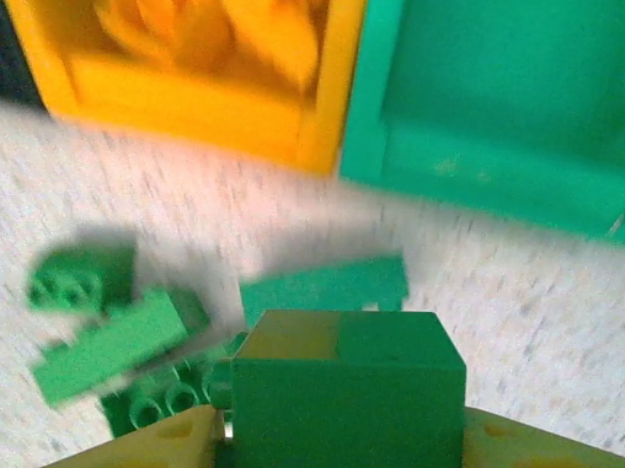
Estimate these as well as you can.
(1) In image pixel coordinates, with x growing rightward, does the green lego at (x=348, y=398) have a smaller x value than the loose green legos at (x=107, y=355)?
Solution: No
(2) Which side of the loose green legos at (x=107, y=355) would I tap, left or right as seen in the image, to move it closer to the green lego at (x=348, y=398)?
Solution: Left
(3) If the green container at (x=538, y=79) is the target, which direction of camera turn would worsen the aim, right or left?
Solution: Left
